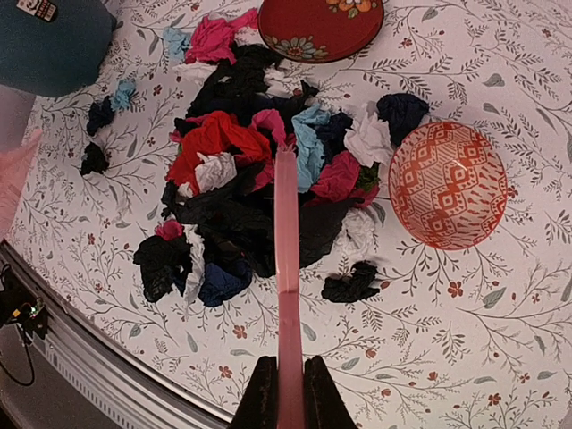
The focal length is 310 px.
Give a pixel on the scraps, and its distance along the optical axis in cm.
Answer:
(240, 178), 28.5 cm

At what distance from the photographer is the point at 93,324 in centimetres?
40.6

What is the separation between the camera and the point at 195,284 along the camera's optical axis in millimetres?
313

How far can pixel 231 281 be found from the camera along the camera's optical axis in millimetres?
312

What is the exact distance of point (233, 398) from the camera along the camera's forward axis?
341 millimetres

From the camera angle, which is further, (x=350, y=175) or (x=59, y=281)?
(x=59, y=281)

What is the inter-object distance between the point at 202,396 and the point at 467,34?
586 mm

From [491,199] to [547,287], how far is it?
0.146 metres

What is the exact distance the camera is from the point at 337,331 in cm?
31.6

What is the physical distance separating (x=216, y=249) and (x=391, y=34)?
12.92 inches

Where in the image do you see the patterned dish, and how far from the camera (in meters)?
(448, 183), 0.286 meters

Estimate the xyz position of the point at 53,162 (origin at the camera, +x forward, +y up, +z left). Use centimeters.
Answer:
(44.8, 9.5, 43.8)

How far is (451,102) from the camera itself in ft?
0.971

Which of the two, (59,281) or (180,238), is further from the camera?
(59,281)

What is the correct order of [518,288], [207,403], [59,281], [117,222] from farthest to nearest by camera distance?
[59,281], [117,222], [207,403], [518,288]

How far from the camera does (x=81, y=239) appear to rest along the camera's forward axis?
0.416 meters

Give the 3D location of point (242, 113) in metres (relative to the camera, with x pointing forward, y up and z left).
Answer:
(0.345, 0.118, 0.053)

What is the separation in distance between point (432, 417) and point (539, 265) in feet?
0.717

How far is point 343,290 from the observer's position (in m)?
0.299
